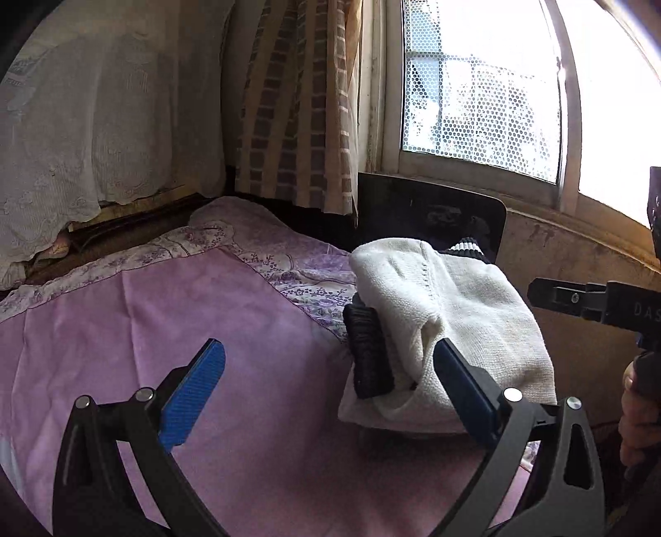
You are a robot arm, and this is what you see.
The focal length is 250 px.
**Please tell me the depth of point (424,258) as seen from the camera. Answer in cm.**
27.0cm

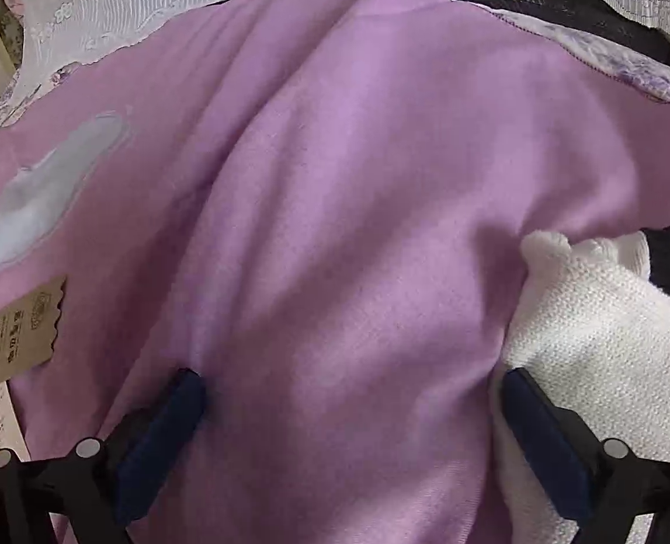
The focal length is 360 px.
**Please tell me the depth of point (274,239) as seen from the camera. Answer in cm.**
11.4cm

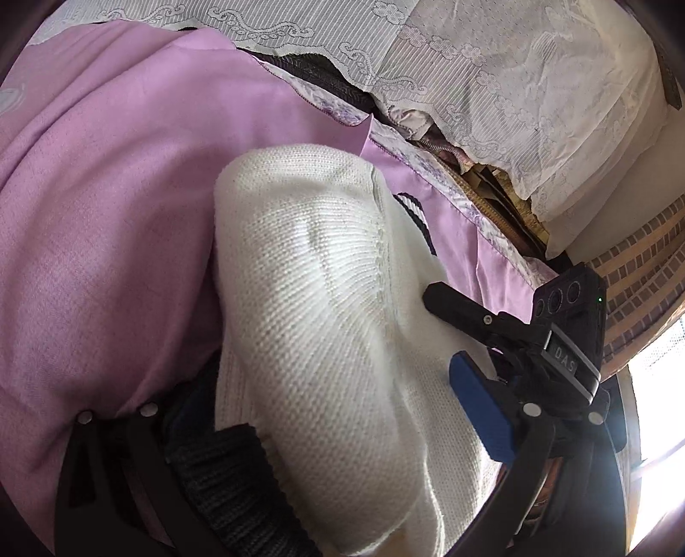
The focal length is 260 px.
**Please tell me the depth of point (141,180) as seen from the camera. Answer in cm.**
9.0cm

